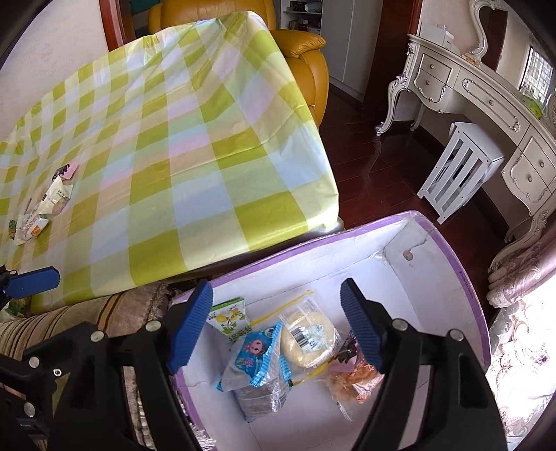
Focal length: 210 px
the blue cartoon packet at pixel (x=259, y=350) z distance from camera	7.5 inches.
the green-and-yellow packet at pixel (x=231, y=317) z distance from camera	9.5 inches.
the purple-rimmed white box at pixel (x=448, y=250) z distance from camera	7.8 inches.
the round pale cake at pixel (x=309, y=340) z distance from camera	8.8 inches.
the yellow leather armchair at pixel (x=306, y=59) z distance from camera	31.1 inches.
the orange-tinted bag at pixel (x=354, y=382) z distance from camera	7.3 inches.
